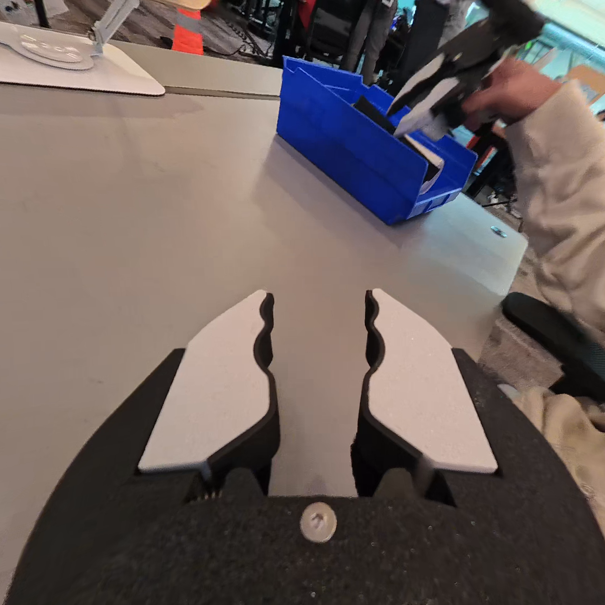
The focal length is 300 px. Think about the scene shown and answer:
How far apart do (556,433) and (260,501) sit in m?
0.353

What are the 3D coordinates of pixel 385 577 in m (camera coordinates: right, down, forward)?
(0.012, 0.040, 0.040)

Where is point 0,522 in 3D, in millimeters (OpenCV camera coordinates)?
(-133, 99, 138)

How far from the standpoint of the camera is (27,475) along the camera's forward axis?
0.151m

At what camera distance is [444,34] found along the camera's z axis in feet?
6.939

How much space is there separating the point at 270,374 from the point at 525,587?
6.3cm

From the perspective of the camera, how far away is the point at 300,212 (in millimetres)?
390

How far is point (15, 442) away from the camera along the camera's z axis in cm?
15.9

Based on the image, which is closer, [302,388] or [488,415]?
[488,415]

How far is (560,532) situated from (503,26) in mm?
486

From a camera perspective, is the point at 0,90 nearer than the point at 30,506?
No

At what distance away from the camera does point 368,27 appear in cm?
278.2

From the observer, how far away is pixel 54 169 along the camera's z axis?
29.9cm

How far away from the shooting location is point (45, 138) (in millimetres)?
323

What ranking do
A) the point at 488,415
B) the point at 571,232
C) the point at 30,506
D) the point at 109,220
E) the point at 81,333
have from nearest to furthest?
the point at 488,415 < the point at 30,506 < the point at 81,333 < the point at 109,220 < the point at 571,232

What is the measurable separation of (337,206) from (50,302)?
341mm

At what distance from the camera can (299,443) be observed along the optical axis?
0.198 m

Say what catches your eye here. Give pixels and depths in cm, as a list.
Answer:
- blue bin (351, 152): 44.0 cm
- grey table (121, 229): 27.5 cm
